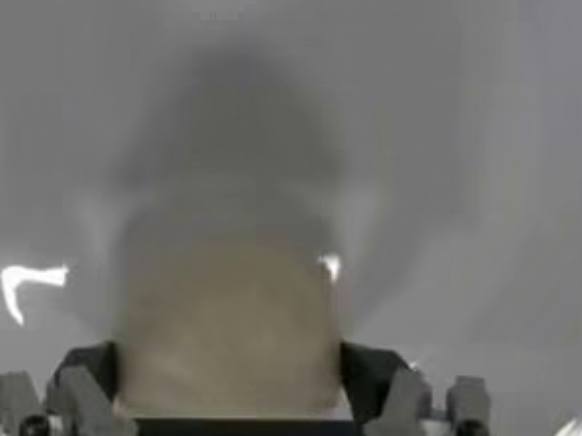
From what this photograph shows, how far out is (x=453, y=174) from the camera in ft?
0.822

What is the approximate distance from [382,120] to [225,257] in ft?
0.245

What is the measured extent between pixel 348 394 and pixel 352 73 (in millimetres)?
110

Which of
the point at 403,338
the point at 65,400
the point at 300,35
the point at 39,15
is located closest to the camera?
the point at 65,400

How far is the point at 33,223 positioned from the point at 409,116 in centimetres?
13.9

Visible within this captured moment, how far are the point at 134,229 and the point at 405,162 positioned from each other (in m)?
0.100

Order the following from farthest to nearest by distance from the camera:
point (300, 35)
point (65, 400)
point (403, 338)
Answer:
point (403, 338) > point (300, 35) > point (65, 400)

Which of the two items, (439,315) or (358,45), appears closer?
(358,45)

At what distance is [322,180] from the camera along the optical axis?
24.2cm

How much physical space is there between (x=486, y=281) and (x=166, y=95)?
0.448 feet

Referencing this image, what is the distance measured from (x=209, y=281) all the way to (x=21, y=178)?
74 mm

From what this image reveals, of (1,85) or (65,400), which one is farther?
(1,85)

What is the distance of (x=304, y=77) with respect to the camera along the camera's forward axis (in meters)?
0.235

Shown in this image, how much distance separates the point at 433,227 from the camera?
0.252 meters

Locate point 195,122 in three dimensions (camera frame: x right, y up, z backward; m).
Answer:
(-0.034, 0.034, -0.230)

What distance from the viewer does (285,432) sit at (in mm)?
160

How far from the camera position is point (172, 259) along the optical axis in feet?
0.760

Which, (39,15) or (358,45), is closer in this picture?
(39,15)

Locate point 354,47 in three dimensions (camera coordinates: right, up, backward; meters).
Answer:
(0.021, 0.060, -0.236)

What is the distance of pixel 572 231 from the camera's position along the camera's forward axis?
0.856ft

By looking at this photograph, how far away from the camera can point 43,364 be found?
229 millimetres

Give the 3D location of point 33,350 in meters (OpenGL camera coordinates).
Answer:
(-0.093, -0.048, -0.228)

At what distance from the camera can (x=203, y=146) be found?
232 millimetres
